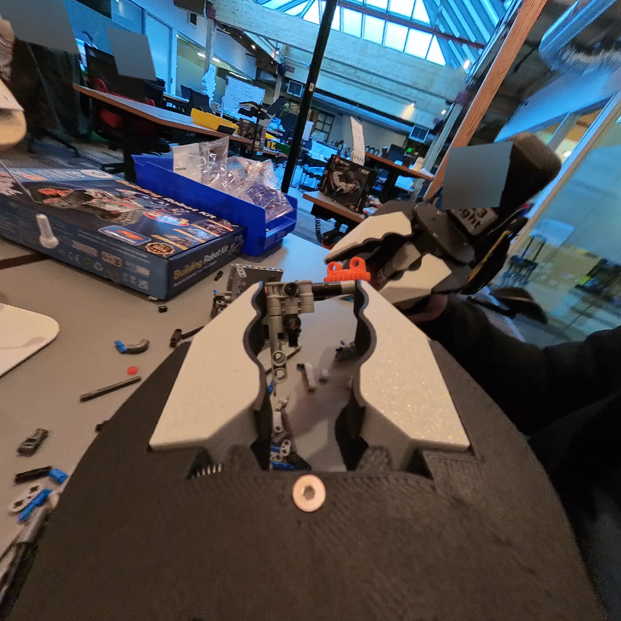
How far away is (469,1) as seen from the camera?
4516mm

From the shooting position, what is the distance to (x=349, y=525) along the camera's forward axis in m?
0.045

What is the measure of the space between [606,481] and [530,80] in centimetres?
758.4

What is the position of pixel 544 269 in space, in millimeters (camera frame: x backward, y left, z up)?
(-3128, -2785, 487)

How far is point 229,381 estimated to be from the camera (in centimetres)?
7.6

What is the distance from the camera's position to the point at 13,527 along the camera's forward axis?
14.8 centimetres

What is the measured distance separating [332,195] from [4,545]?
1988mm

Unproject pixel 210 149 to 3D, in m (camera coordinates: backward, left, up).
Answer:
(-0.530, 0.202, 0.325)

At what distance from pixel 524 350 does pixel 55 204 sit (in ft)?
2.099

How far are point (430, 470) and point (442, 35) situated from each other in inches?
300.29

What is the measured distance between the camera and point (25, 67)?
85.76 inches

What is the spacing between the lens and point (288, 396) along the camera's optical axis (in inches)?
10.84

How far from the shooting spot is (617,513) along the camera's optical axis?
0.725 ft

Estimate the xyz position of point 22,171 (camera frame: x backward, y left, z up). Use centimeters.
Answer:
(-39.3, 42.9, 20.7)

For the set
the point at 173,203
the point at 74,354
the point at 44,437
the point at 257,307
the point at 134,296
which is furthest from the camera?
the point at 173,203

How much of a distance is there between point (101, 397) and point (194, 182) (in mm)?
414

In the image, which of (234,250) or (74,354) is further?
(234,250)

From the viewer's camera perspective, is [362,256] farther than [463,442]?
Yes

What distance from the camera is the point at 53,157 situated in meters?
2.679

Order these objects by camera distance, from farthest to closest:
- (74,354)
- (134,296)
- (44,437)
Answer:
1. (134,296)
2. (74,354)
3. (44,437)

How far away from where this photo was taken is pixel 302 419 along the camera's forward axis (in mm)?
265

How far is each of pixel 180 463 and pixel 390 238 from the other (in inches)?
8.31

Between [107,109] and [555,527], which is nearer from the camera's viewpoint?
[555,527]
